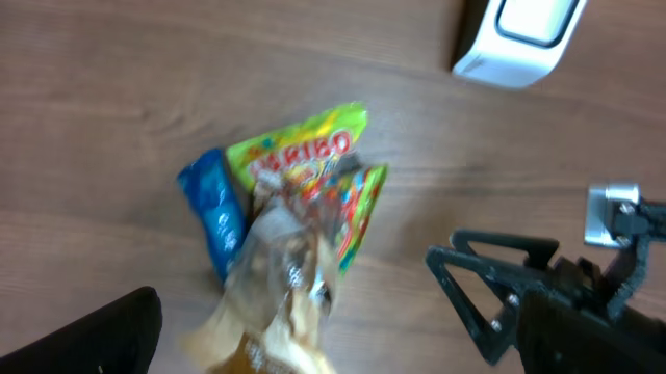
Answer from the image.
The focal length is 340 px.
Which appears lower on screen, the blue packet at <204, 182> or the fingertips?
The fingertips
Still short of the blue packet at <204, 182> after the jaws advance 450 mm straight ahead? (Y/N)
N
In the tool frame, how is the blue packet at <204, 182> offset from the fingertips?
Left 11.6 cm, down 5.6 cm, forward 20.3 cm
